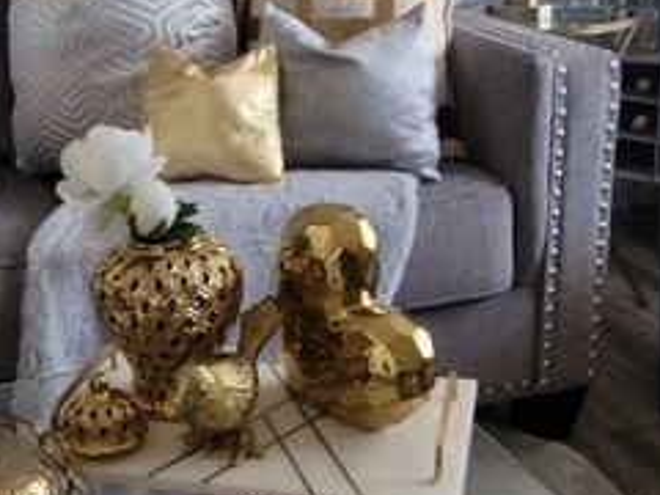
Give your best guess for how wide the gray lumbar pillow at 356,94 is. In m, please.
0.33 m.
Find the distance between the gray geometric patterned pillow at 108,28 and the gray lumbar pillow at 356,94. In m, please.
0.43 m.
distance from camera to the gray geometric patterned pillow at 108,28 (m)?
2.41 m.
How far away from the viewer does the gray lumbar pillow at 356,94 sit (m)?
2.30 m.
